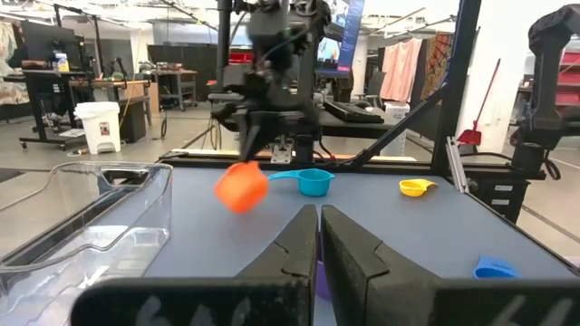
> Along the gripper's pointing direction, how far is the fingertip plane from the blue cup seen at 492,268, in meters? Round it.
0.20 m
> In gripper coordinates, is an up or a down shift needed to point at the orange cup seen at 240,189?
down
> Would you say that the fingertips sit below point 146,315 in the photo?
no
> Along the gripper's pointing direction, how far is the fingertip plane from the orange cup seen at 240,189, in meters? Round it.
0.30 m
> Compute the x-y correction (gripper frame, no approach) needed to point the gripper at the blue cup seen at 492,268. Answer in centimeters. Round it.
24 cm right and 19 cm down
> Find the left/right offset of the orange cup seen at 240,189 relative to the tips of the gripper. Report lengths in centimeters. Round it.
9 cm left
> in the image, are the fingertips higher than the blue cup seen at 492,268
yes
